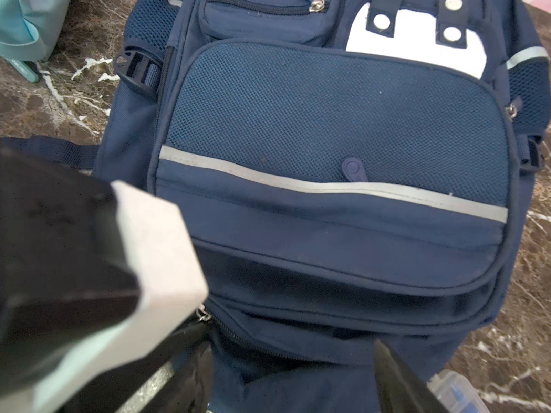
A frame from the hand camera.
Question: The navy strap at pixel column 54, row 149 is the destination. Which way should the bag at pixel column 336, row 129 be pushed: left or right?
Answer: left

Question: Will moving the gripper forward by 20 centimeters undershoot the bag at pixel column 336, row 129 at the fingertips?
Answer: no

